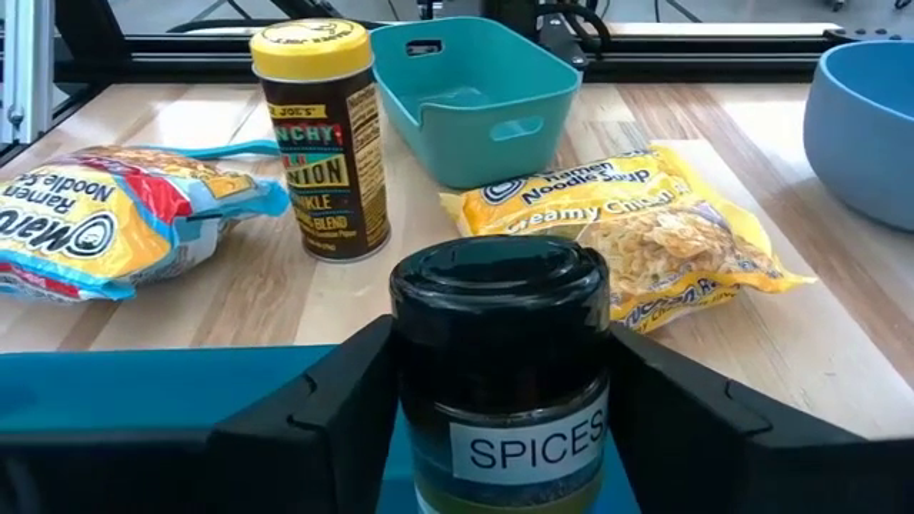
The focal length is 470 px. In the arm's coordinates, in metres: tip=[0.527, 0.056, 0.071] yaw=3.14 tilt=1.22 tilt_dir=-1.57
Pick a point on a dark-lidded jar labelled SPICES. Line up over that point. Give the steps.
Dark-lidded jar labelled SPICES: at (499, 379)
Where the gripper would land: (501, 338)
Gap right in the image ≈ -0.003 m
Gap up in the image ≈ -0.024 m
Image right, in the arm's axes = (cos(yaw), sin(yaw)) = (cos(3.14), sin(3.14)) = (-1.000, 0.002)
Image up, in the arm's axes = (-sin(yaw), cos(yaw)) = (-0.002, -1.000)
Move = gap right × image right + gap up × image up = -0.003 × (-1.000, 0.002) + (-0.024) × (-0.002, -1.000) = (0.003, 0.024) m
Target = tip + move = (0.527, 0.056) + (0.003, 0.024) = (0.530, 0.080) m
Length of the move = √(0.003² + 0.024²) = 0.024 m
Lined up already (within 0.02 m)? 0.024 ≥ 0.02, so no
